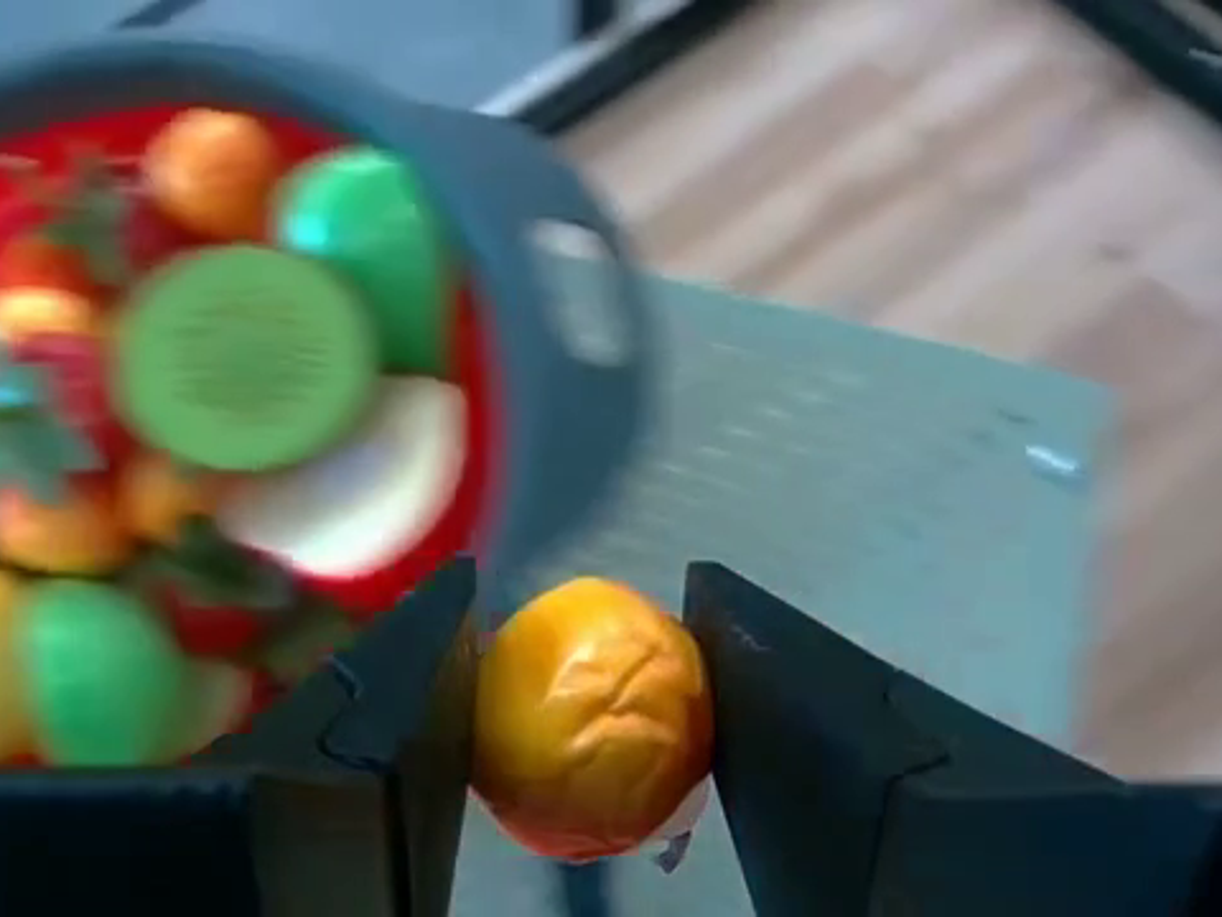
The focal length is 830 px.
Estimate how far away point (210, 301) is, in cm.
16.7
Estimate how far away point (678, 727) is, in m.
0.088
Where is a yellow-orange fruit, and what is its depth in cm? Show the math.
Pixel: (594, 689)
Opposite edges: (593, 579), (593, 857)
Apparent size = 857 - 579 = 278 px
Real size: about 3.0 cm
Distance from the camera = focal length * real size / apparent size = 830 * 3.0 / 278 = 9.0 cm
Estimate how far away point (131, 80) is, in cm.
19.8
